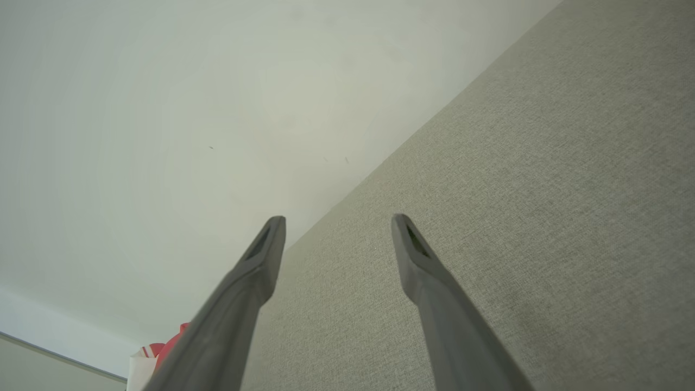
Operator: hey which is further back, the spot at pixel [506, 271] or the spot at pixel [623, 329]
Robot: spot at pixel [506, 271]
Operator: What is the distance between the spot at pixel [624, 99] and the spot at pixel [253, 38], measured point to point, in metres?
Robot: 0.543
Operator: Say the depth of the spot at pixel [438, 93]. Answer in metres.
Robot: 0.532
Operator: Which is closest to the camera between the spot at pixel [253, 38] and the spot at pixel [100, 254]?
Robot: spot at pixel [253, 38]
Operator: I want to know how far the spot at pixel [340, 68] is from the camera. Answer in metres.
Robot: 0.511
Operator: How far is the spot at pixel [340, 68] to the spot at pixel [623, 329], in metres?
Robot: 0.538
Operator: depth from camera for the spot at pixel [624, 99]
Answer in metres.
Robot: 0.183
